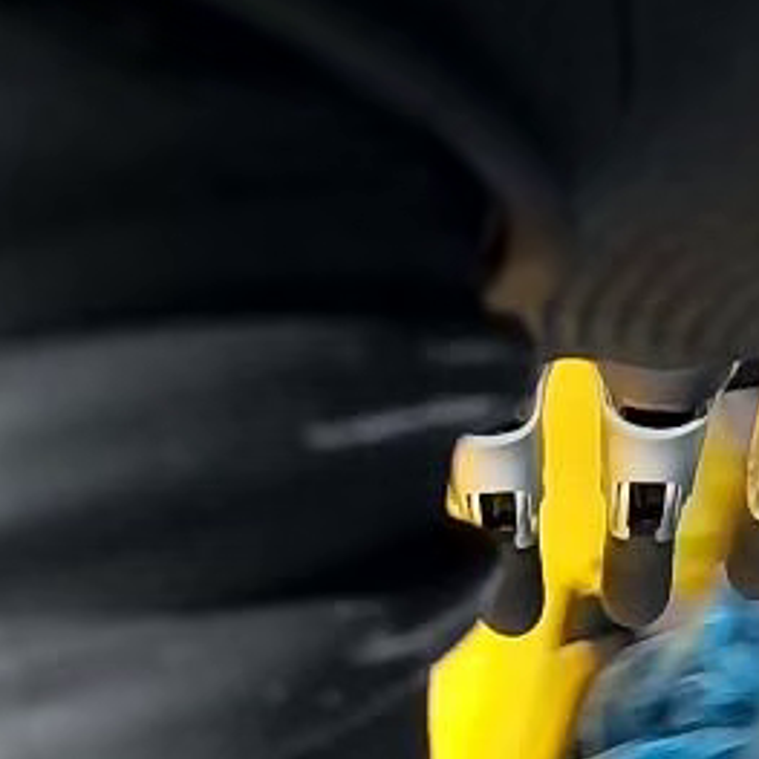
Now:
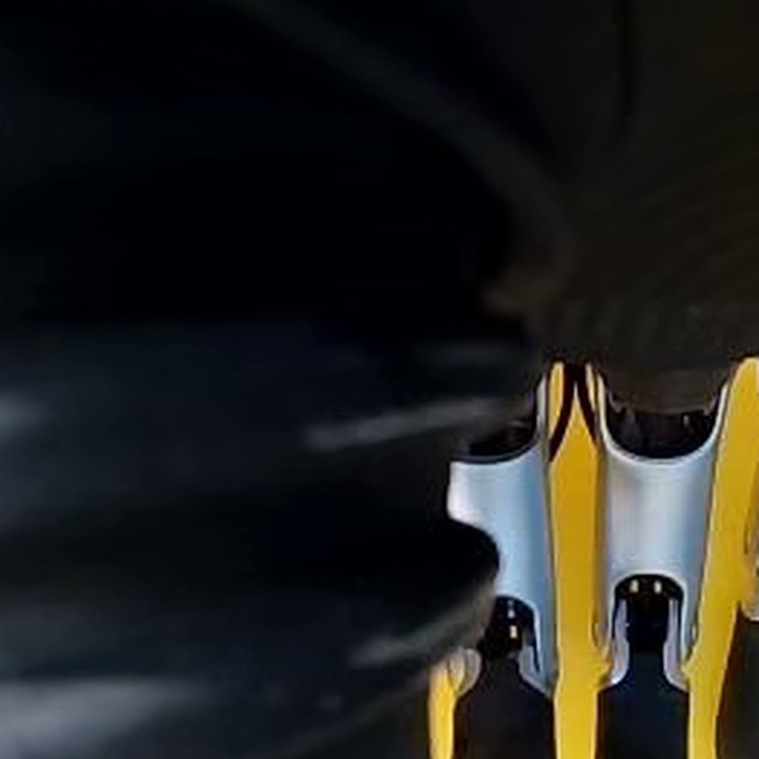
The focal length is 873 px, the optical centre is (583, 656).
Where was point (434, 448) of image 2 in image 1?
on the gripper
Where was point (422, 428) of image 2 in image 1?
on the gripper
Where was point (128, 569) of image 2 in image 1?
on the gripper
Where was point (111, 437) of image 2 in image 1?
on the gripper
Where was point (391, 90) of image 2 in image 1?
on the gripper
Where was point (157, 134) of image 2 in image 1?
on the gripper
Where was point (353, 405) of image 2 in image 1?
on the gripper
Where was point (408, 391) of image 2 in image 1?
on the gripper
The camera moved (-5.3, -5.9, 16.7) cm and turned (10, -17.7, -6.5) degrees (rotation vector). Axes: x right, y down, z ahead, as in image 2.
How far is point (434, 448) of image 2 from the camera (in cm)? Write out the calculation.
Same point in image 1: it moves with the camera, so can't triangulate
Depth by eye ≈ 5.3 cm
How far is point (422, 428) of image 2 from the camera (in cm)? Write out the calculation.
Same point in image 1: it moves with the camera, so can't triangulate
Depth by eye ≈ 5.2 cm
